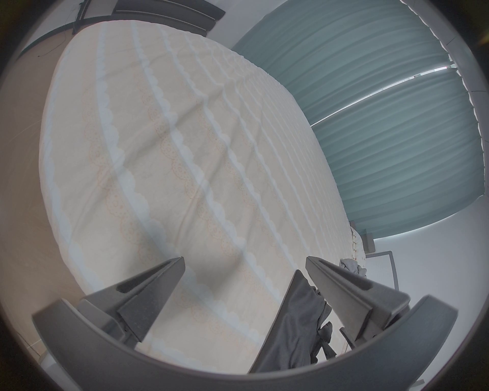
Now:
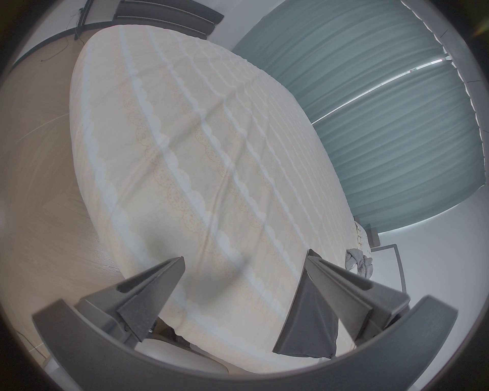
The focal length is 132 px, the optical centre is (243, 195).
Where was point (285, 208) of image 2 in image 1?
[272, 227]
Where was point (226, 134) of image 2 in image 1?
[202, 142]
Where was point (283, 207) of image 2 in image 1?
[269, 226]
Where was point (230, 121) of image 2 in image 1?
[210, 125]
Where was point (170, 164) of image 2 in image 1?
[125, 188]
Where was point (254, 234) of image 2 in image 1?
[228, 264]
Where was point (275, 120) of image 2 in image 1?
[268, 122]
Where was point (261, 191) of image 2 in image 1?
[242, 211]
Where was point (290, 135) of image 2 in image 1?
[286, 139]
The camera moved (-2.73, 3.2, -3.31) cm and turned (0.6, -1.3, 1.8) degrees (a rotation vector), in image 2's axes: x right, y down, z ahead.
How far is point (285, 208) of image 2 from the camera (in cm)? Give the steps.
Same point in image 1: (272, 227)
Lens distortion: small
With the camera's turn undone = (272, 227) rotated by (-0.6, 1.3, -1.8) degrees = (276, 228)
Disparity in y = 228 - 208 = 20 px
Pixels from centre = 228 - 195 = 33 px
Depth = (focal length * move down - pixels from centre * move ahead) / disparity = (132 * 3.2 - 33 * (-3.31)) / 20 = (422.4 - (-109.23)) / 20 = 531.63 / 20 = 26.6 cm
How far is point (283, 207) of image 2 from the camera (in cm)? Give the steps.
Same point in image 1: (269, 226)
Lens distortion: small
With the camera's turn undone = (269, 226) rotated by (-0.6, 1.3, -1.8) degrees = (273, 227)
Disparity in y = 227 - 207 = 20 px
Pixels from centre = 227 - 195 = 32 px
Depth = (focal length * move down - pixels from centre * move ahead) / disparity = (132 * 3.2 - 32 * (-3.31)) / 20 = (422.4 - (-105.92)) / 20 = 528.32 / 20 = 26.4 cm
